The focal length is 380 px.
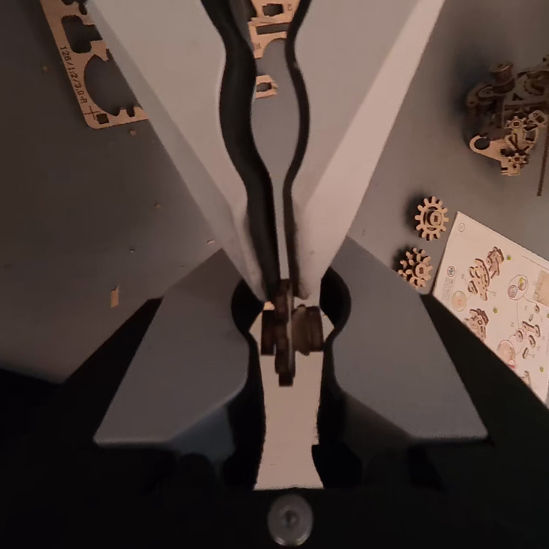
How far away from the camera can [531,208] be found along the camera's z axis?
0.960ft

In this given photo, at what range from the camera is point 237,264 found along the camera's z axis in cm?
8.3

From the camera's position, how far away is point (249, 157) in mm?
74

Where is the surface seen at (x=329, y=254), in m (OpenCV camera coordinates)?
(0.012, -0.005, 0.079)

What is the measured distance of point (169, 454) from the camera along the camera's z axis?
66 millimetres

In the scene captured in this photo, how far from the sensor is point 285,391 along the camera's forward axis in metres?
0.24

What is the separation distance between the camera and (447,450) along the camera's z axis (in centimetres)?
6.2

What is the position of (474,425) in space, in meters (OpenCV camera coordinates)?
(0.035, 0.026, 0.065)

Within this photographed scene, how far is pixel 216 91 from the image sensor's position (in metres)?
0.06

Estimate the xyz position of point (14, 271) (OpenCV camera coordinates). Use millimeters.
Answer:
(-117, -3, 181)

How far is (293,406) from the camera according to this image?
0.24m

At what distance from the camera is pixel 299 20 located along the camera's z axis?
59 millimetres
